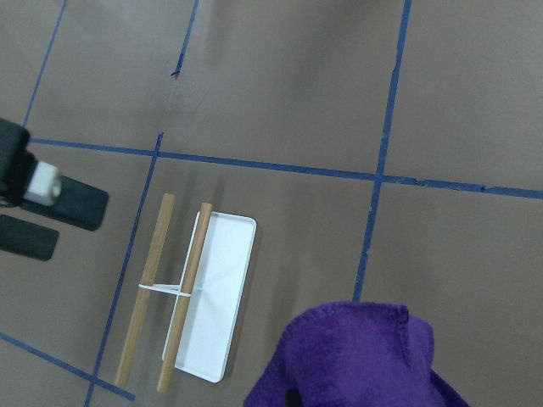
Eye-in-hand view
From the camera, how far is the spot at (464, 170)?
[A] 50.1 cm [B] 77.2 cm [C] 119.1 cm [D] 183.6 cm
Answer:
A
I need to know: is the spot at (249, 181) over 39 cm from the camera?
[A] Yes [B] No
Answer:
A
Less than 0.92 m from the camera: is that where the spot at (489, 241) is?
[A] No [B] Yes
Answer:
B
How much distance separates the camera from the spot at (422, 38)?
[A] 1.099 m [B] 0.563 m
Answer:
B
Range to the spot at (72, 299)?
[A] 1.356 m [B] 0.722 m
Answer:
B
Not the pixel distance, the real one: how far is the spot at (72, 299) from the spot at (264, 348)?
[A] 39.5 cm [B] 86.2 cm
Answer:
A
